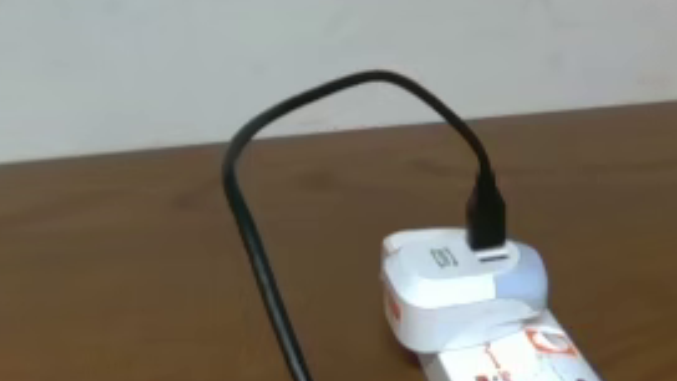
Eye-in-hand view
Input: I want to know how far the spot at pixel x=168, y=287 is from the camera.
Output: The spot at pixel x=168, y=287 sits about 43.6 centimeters away.
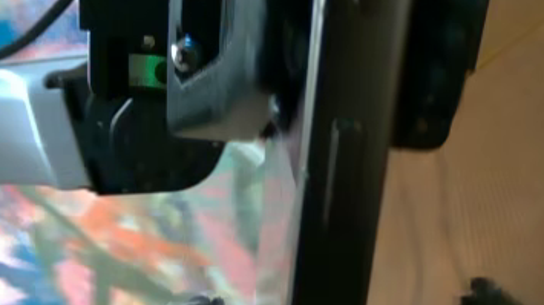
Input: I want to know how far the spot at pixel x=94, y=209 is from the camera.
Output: The spot at pixel x=94, y=209 sits about 109.4 centimeters away.
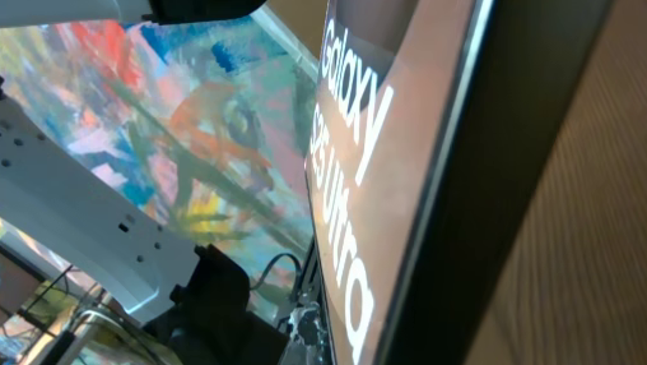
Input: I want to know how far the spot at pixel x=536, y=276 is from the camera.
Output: The spot at pixel x=536, y=276 sits about 30.9 centimeters away.
